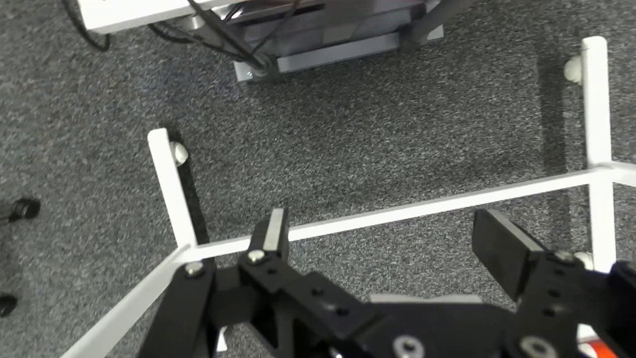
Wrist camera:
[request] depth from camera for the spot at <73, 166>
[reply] roughly 1138 mm
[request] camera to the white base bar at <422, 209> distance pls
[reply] roughly 987 mm
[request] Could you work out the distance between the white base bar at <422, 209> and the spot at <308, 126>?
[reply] roughly 437 mm
